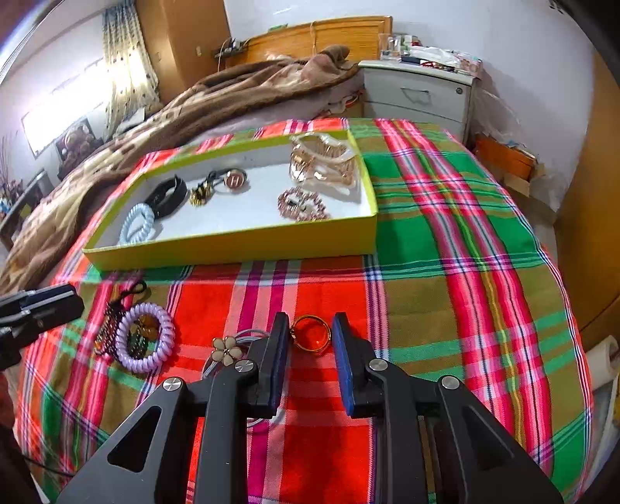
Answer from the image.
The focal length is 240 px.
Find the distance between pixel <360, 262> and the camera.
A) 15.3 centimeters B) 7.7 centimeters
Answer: A)
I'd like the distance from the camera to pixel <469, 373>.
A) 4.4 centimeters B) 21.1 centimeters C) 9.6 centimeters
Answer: C)
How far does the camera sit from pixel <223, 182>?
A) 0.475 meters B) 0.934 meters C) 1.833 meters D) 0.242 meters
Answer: D)
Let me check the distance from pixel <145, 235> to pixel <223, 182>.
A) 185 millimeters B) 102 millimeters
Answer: B)
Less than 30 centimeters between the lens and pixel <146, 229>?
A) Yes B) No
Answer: A)
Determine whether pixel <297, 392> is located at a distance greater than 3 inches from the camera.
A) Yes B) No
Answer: A)
